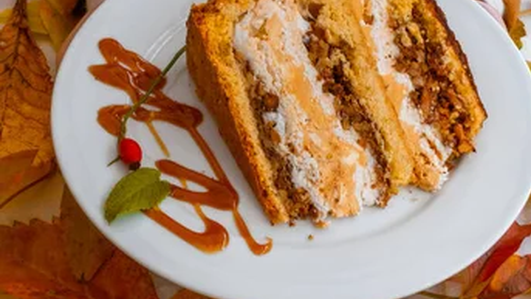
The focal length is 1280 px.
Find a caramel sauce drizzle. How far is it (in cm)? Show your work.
Location: (186, 120)
Endpoints: (102, 39), (257, 254)
Span in pixels = √((257 − 102)² + (254 − 39)²) = 265 px
Physical span ≈ 13.0 cm
Depth = focal length × physical span / span in pixels = 1280 × 13.0 / 265 = 62.8 cm
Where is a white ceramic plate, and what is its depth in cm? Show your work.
Location: (294, 254)
Endpoints: (58, 87), (517, 213)
Span in pixels = √((517 − 58)² + (213 − 87)²) = 476 px
Physical span ≈ 22.4 cm
Depth = focal length × physical span / span in pixels = 1280 × 22.4 / 476 = 60.2 cm
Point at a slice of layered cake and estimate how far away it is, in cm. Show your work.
Location: (336, 87)
Endpoints: (188, 50), (482, 121)
Span in pixels = √((482 − 188)² + (121 − 50)²) = 302 px
Physical span ≈ 15.2 cm
Depth = focal length × physical span / span in pixels = 1280 × 15.2 / 302 = 64.4 cm
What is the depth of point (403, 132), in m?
0.644
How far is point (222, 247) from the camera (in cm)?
57.4
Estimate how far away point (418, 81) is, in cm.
66.1
